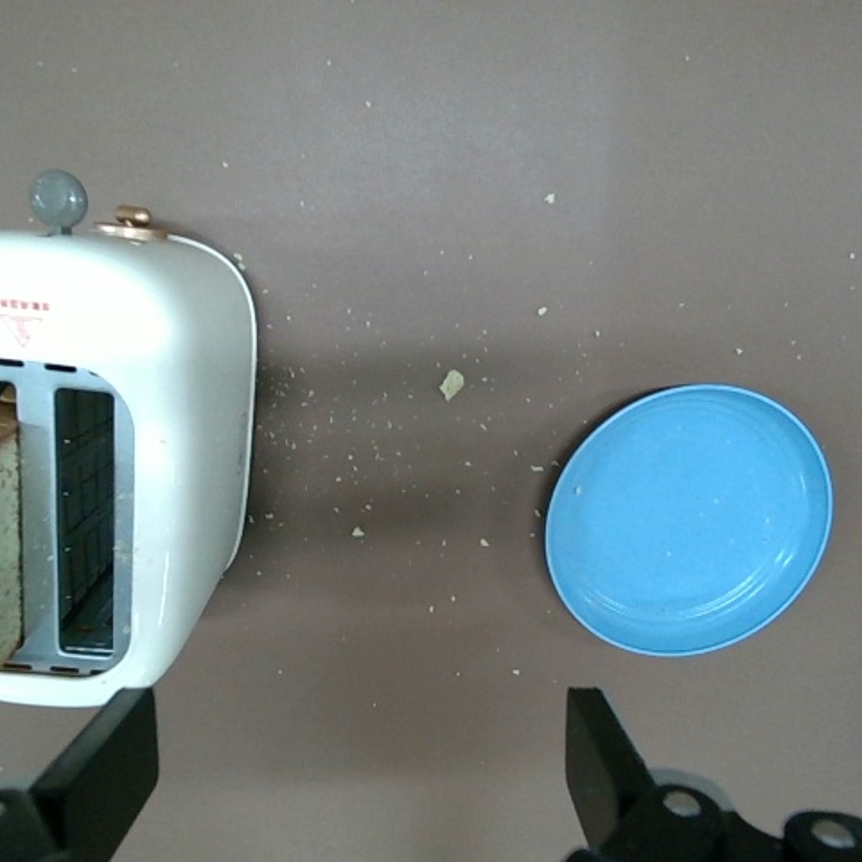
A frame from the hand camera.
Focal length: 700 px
> Compared to the blue plate at pixel <692, 516>, is the toaster down or up on screen?
up
> Using the blue plate at pixel <692, 516> as the baseline, is the toaster closer to the camera or farther from it?
closer
> Seen from the wrist camera, is moving the toaster toward the blue plate at pixel <692, 516> a move to the right or to the left?
right
> The gripper's maximum opening is 0.3 m. Is the blue plate at pixel <692, 516> narrow enough to go between the fingers? Return a boolean.
true
